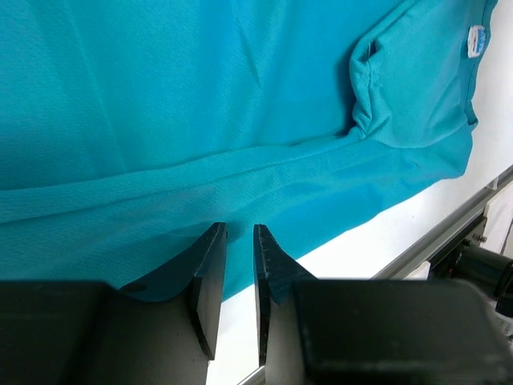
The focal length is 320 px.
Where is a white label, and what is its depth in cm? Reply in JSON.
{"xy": [477, 40], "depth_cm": 28.3}
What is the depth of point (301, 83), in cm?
16.9
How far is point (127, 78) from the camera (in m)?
0.114
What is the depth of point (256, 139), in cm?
16.1
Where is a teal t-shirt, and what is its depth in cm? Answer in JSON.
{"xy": [200, 104], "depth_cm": 13.6}
